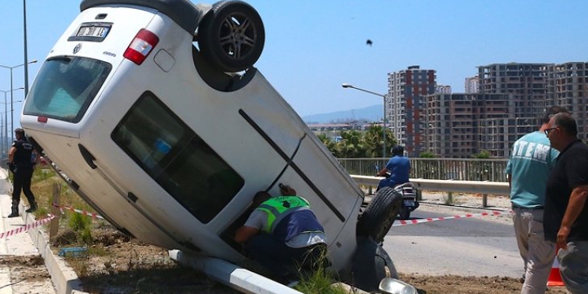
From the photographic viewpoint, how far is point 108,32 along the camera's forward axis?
7221 mm

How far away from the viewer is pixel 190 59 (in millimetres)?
7273

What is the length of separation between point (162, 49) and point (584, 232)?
143 inches

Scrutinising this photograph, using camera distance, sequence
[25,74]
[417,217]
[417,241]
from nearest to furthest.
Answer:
1. [417,241]
2. [417,217]
3. [25,74]

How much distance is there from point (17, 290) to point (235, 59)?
152 inches

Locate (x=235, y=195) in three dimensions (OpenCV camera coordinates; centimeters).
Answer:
(-55, 46, 777)

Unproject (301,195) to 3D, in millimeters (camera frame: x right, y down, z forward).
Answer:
(68, 476, 8152)

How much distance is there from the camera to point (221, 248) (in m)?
7.82

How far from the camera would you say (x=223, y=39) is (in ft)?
24.4

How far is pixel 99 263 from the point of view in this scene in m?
9.40

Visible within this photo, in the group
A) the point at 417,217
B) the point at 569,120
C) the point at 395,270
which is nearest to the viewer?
the point at 569,120

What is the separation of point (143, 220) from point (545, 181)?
12.2 feet

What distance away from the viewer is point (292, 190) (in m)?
7.92

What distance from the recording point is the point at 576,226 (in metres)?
6.20

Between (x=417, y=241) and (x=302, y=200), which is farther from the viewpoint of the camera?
(x=417, y=241)

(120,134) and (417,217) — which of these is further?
(417,217)

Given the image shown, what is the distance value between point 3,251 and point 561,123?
9.13 meters

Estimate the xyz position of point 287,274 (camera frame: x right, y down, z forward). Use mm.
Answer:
(-60, 1125, 7351)

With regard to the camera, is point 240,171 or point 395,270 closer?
point 240,171

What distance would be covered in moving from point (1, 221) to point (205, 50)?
41.2ft

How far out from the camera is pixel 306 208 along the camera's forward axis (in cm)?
749

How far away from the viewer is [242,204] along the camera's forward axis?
7802 millimetres

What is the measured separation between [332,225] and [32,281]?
3.75m
